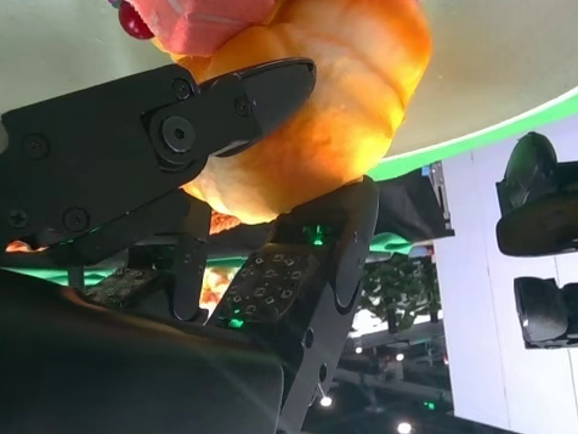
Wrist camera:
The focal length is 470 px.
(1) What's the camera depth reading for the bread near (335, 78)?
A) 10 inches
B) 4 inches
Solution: B) 4 inches
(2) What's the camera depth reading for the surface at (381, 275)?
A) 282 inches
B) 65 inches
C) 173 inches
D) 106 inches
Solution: C) 173 inches
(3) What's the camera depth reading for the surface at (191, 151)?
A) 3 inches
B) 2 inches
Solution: A) 3 inches
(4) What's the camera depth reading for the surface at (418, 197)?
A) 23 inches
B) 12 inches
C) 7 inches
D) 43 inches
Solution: D) 43 inches
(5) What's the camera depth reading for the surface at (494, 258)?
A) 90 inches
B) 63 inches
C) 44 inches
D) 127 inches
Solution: A) 90 inches
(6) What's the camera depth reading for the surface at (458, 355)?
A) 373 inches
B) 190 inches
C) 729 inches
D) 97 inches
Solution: D) 97 inches
